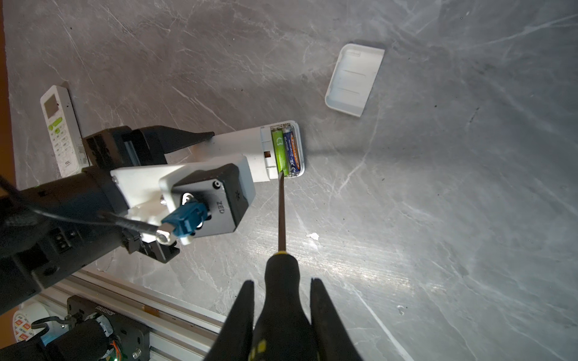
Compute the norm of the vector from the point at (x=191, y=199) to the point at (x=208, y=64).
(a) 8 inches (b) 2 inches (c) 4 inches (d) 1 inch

(a)

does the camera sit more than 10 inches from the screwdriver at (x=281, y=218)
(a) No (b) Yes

(a)

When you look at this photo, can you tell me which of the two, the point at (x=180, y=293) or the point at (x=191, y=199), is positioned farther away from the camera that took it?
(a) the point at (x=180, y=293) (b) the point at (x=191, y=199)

(a)

